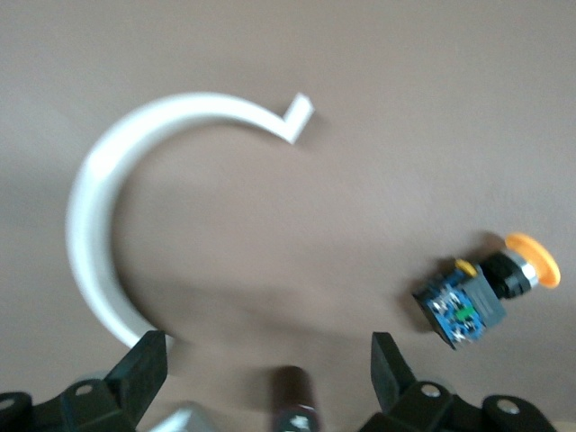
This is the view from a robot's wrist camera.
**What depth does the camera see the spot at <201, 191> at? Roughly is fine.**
Around 22 cm.

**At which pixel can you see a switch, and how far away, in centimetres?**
<476, 297>, 20 cm

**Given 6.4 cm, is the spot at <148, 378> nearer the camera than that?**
no

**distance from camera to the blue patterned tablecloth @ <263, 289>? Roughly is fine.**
I can't find the blue patterned tablecloth in this picture.

